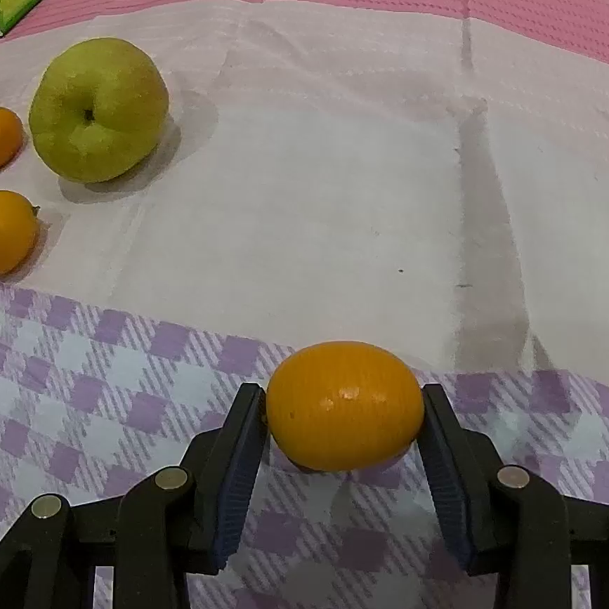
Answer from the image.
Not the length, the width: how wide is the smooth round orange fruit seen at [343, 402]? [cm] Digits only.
3.9
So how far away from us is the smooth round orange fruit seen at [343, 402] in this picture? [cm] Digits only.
9.8
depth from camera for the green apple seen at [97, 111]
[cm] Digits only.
14.2
